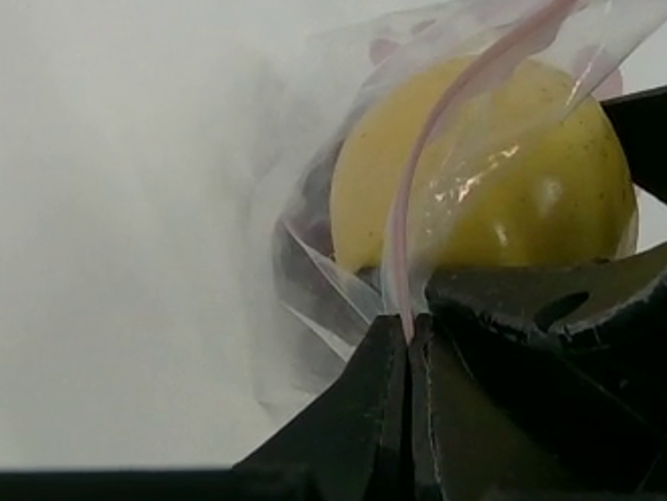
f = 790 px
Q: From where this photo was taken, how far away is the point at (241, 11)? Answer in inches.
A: 17.5 inches
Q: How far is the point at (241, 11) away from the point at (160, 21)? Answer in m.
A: 0.045 meters
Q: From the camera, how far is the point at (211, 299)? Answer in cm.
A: 39.0 centimeters
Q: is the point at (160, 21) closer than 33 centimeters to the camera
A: No
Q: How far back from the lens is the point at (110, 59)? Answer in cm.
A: 41.4 centimeters
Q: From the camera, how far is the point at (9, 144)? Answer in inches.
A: 15.3 inches
